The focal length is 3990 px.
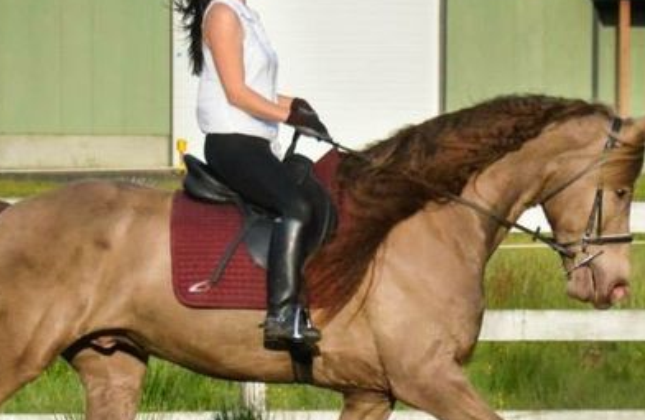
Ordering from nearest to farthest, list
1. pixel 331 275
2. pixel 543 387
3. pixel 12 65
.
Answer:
pixel 331 275, pixel 543 387, pixel 12 65

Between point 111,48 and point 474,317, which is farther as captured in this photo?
point 111,48

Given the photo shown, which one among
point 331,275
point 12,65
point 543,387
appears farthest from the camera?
point 12,65

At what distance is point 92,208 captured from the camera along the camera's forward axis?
53.6ft

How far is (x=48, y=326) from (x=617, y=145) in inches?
94.9

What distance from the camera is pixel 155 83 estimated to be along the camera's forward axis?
6679 centimetres

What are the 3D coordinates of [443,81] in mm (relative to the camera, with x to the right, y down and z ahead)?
(2064, -2190, 68185)

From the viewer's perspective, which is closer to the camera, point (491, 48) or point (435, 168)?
point (435, 168)

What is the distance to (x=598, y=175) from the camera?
53.1 feet

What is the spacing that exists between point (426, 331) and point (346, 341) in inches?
16.1

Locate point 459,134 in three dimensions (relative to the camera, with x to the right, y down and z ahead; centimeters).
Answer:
(56, -31, 1637)

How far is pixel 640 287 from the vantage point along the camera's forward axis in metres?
28.7

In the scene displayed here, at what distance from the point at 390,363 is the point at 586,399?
9.15 metres

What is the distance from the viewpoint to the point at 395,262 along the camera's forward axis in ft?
52.2

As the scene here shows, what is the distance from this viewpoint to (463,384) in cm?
1551

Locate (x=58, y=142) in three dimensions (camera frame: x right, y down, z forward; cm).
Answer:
(-439, -112, 6655)

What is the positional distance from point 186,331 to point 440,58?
52279 millimetres

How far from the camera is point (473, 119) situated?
16443mm

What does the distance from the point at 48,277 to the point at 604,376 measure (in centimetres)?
1056

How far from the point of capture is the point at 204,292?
16.0 m

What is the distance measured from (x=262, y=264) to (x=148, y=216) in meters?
0.62

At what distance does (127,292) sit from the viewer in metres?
16.1

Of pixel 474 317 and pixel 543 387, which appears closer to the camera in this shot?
pixel 474 317
